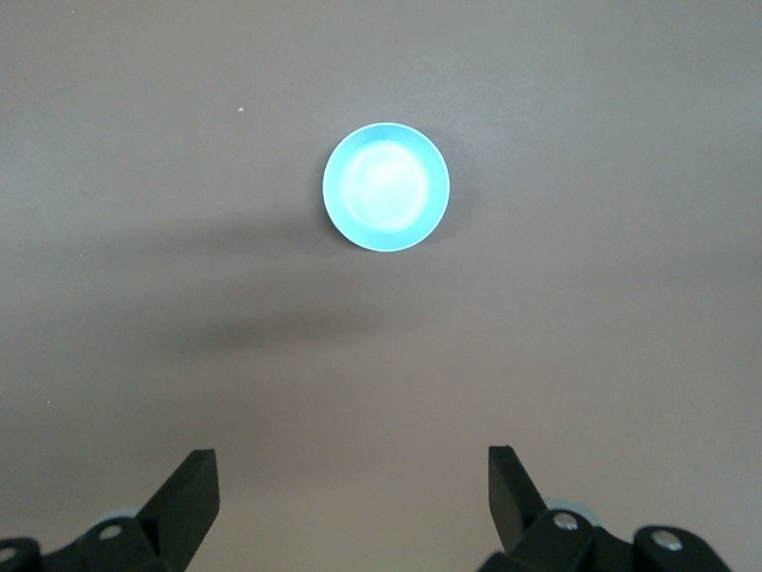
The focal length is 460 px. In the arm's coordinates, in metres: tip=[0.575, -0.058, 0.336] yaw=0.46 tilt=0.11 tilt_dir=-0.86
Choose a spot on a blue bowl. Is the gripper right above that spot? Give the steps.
Blue bowl: at (385, 179)
Spot straight below the gripper: (361, 273)
Gap right in the image ~ 0.025 m
Gap up in the image ~ 0.098 m
Image right, in the arm's axes = (cos(yaw), sin(yaw)) = (cos(0.46), sin(0.46)) = (0.896, 0.444)
Image up, in the arm's axes = (-sin(yaw), cos(yaw)) = (-0.444, 0.896)
Move = gap right * image right + gap up * image up = 0.025 * (0.896, 0.444) + 0.098 * (-0.444, 0.896) = (-0.021, 0.099) m
Target = tip + move = (0.575, -0.058) + (-0.021, 0.099) = (0.554, 0.041) m
Distance to move = sqrt((-0.021)**2 + 0.099**2) = 0.101 m
Lined up (within 0.02 m)? 0.101 >= 0.02, so no
